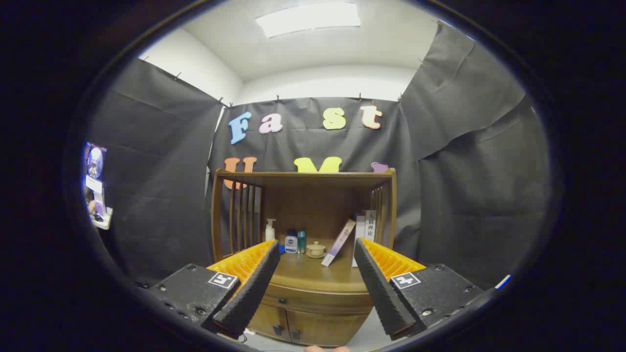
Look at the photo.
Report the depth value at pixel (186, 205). about 34.5 inches
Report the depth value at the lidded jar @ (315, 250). about 24.4 inches
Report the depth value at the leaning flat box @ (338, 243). about 21.1 inches
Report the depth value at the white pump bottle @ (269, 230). about 26.6 inches
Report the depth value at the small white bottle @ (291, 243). about 27.1 inches
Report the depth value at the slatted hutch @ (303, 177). about 16.9 inches
